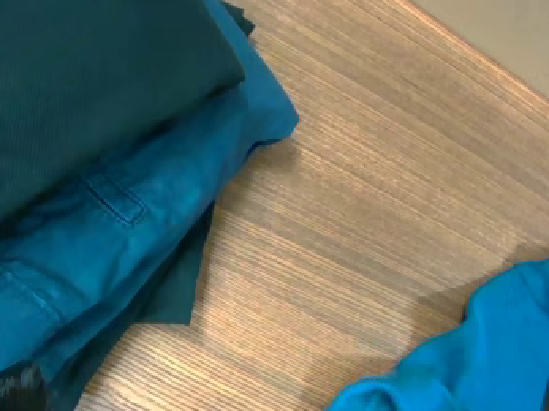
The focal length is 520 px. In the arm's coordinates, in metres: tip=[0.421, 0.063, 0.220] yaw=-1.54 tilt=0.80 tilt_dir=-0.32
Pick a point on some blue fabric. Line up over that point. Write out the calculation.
Blue fabric: pixel (22, 305)
Where the gripper would land: (166, 365)
Gap right in the picture ≈ -0.069 m
Gap up in the picture ≈ 0.024 m
Picture right, in the arm's axes = (cos(yaw), sin(yaw)) = (cos(-1.54), sin(-1.54)) = (0.031, -1.000)
Picture up, in the arm's axes = (-sin(yaw), cos(yaw)) = (1.000, 0.031)
Move = gap right * picture right + gap up * picture up = -0.069 * (0.031, -1.000) + 0.024 * (1.000, 0.031) = (0.022, 0.070) m
Target = tip + move = (0.421, 0.063) + (0.022, 0.070) = (0.443, 0.133) m
Distance to move = sqrt(0.022^2 + 0.070^2) = 0.073 m
Lined up before moving (within 0.02 m)? 0.073 >= 0.02, so no
